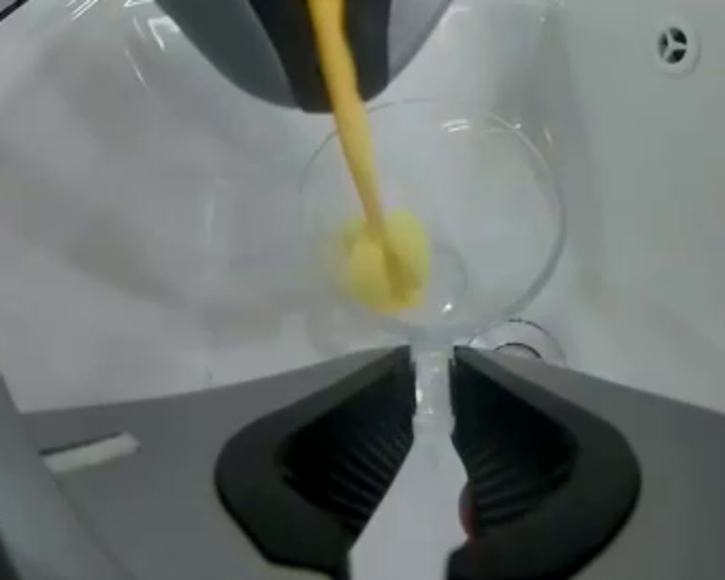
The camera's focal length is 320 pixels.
How much distance lies between the cup at (495, 216) and pixel (312, 342), point to point (cm)? Just the number.
12.8
camera to the yellow brush at (350, 116) distance pls
[cm] Just the number.
6.0
Pixel (709, 30) is how far from the yellow brush at (350, 116) (cm)? Just the number.
15.0
Estimate how far from the lens the cup at (495, 216) is. [cm] Just the number.
17.7
Is pixel (613, 237) at less than 30 cm from the camera? Return a boolean.
true
